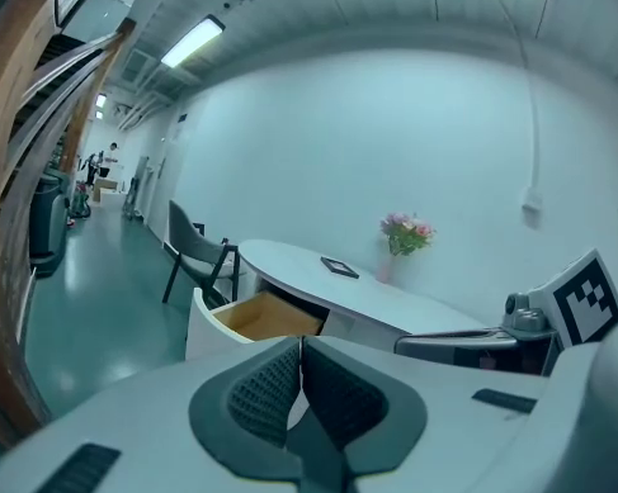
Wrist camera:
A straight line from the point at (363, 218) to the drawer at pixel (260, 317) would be 27.2 inches long.
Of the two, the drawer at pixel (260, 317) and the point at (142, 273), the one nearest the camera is the drawer at pixel (260, 317).
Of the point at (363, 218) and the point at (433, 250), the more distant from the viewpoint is the point at (363, 218).
